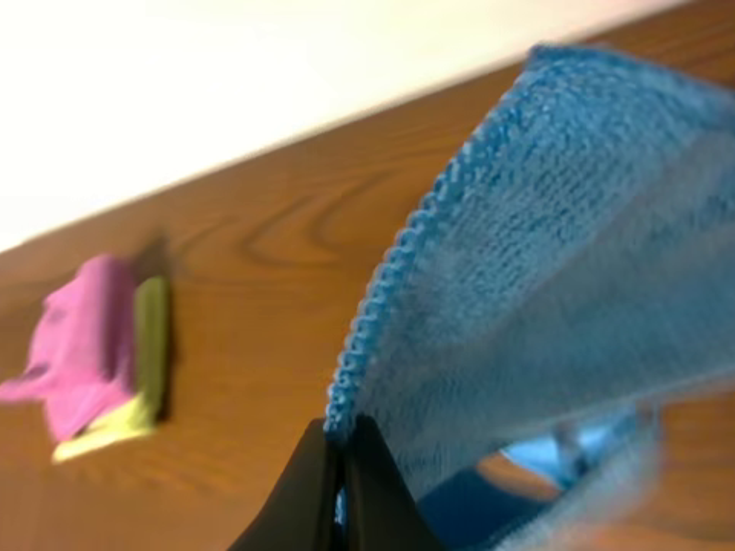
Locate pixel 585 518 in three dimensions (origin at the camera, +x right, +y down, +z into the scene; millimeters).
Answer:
(133, 148, 311)

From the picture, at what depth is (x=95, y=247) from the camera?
2.242 ft

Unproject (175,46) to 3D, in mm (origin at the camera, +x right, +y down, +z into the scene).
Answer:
(-174, -207, 437)

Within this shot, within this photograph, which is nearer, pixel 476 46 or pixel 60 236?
pixel 476 46

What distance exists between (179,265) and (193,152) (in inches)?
5.36

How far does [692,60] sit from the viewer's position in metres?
0.34

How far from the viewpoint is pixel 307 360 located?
1.461 feet

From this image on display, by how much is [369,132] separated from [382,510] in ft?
1.44

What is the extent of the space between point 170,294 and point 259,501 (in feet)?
0.85

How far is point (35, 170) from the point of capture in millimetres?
635

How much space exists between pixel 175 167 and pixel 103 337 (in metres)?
0.23

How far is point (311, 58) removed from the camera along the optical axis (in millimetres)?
441

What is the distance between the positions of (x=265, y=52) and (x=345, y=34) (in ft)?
0.25

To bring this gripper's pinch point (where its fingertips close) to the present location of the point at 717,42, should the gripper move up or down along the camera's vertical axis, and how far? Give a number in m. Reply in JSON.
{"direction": "up", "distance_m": 0.187}

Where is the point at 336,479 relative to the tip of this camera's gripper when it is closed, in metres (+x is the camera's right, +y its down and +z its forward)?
(0.001, -0.002, -0.016)

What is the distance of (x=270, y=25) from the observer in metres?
0.41

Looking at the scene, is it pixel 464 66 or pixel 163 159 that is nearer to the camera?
pixel 464 66

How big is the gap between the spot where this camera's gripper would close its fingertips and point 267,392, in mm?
384

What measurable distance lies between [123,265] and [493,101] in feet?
1.40

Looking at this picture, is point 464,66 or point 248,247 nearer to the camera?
point 464,66

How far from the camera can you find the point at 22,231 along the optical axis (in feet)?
2.70

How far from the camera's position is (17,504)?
0.64 meters

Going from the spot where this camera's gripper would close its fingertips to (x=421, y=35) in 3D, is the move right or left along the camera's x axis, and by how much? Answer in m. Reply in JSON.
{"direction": "right", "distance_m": 0.051}

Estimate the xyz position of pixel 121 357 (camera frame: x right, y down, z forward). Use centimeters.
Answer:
(-25.4, 8.5, 49.7)

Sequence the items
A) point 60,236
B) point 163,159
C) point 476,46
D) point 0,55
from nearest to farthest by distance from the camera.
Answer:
1. point 476,46
2. point 0,55
3. point 163,159
4. point 60,236

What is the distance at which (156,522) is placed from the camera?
49.7 centimetres

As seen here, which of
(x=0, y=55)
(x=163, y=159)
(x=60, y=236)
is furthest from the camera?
(x=60, y=236)
